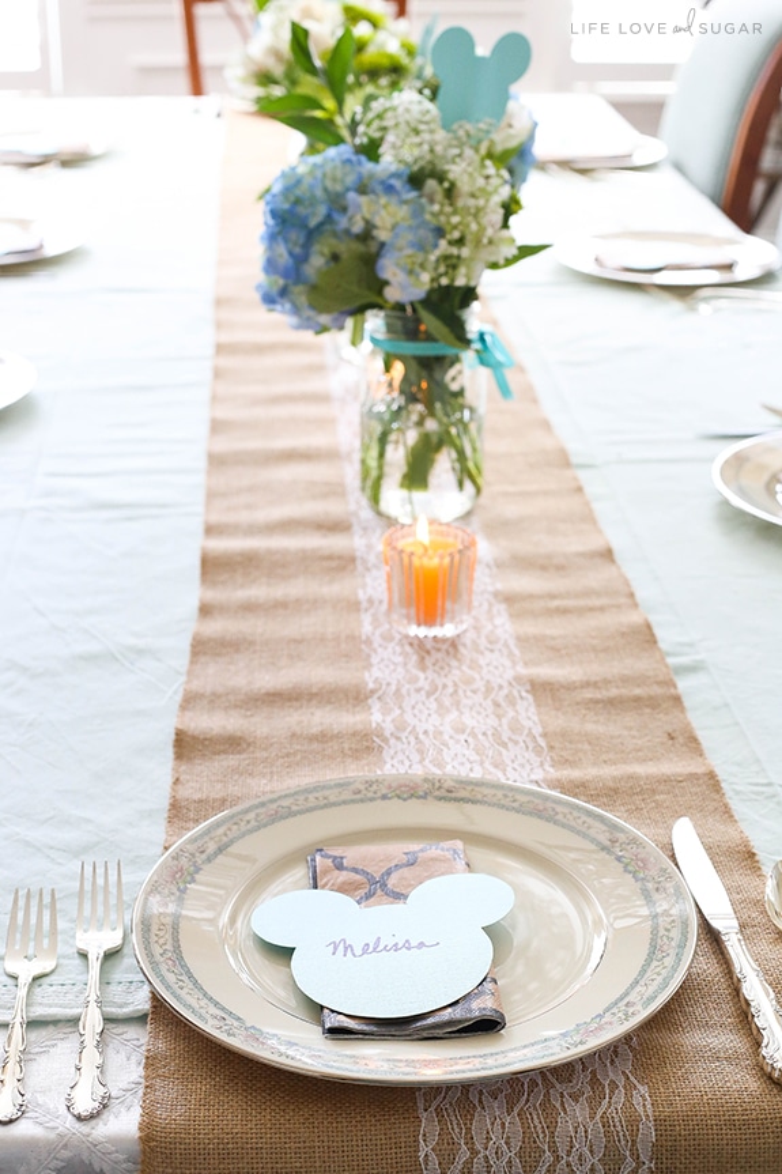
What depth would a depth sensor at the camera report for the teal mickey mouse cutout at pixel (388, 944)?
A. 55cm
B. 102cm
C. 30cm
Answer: B
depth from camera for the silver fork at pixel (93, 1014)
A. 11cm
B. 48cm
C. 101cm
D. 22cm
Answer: C
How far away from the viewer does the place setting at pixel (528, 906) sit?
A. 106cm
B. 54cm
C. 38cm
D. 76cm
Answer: A
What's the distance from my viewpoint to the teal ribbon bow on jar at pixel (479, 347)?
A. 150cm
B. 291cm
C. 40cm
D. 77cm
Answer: A
